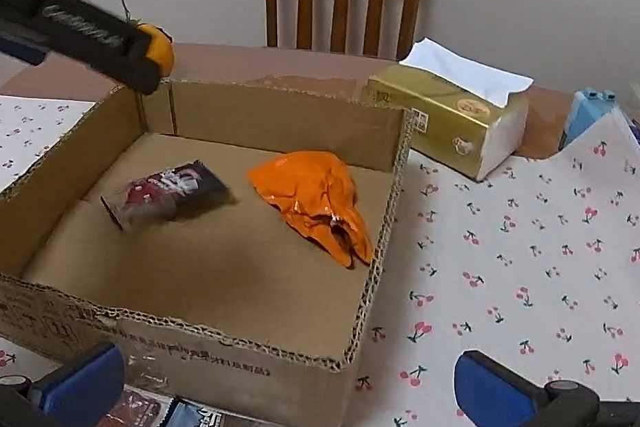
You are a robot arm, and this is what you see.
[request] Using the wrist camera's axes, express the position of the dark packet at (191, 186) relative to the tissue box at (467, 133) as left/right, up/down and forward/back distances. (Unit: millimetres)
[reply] left: 226 millimetres, down: 50 millimetres and back: 35 millimetres
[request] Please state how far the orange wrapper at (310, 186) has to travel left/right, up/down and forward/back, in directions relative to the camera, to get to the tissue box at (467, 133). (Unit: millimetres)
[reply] right: 137 millimetres, up: 51 millimetres and forward: 40 millimetres
